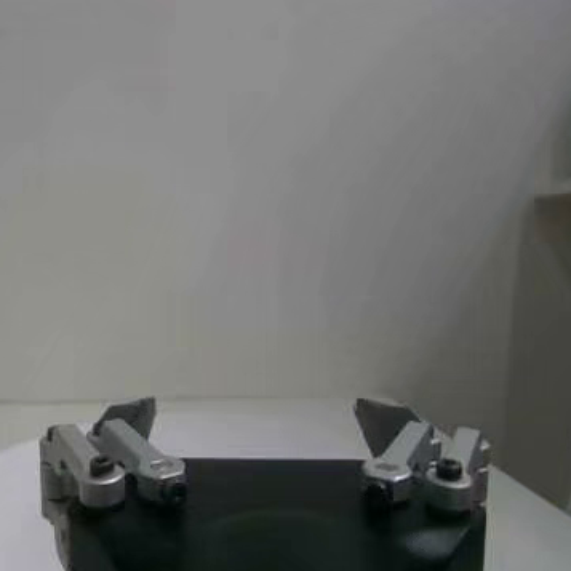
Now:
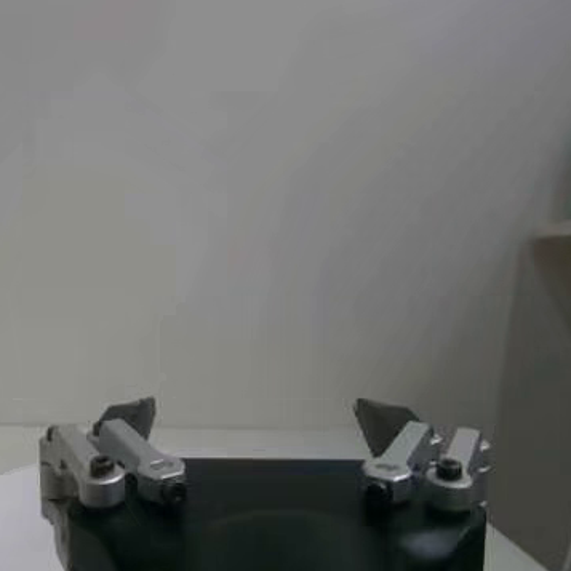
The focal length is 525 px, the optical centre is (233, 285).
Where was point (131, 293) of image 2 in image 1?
[146, 272]
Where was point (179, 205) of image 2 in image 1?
[187, 185]
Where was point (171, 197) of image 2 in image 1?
[179, 178]
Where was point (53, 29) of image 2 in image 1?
[58, 23]
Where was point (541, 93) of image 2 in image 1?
[536, 56]
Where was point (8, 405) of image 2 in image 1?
[36, 384]
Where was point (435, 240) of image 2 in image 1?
[438, 206]
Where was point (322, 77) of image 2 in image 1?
[318, 53]
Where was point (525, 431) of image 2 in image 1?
[535, 388]
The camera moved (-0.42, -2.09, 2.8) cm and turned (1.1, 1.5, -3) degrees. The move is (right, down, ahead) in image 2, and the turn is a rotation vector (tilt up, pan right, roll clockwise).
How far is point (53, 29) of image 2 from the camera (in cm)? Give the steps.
Same point in image 1: (58, 23)
Lens distortion: small
With the camera's turn undone = (58, 23) rotated by (-1.1, -1.5, 3) degrees = (58, 24)
Shift in x = 58 - 53 = 5 px, too small to triangulate
Estimated depth ≈ 62.4 cm
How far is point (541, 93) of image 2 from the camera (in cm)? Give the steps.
Same point in image 1: (536, 56)
Lens distortion: small
With the camera's turn undone = (536, 56) rotated by (-1.1, -1.5, 3) degrees = (527, 87)
Shift in x = 527 - 541 = -14 px
Pixels from centre = 527 - 233 = 294 px
Depth = (focal length × move right - pixels from centre × move ahead) / shift = (525 × (-0.42) - 294 × 2.8) / (-14) = (-220.5 - 823.2) / (-14) = -1043.7 / (-14) = 74.5 cm
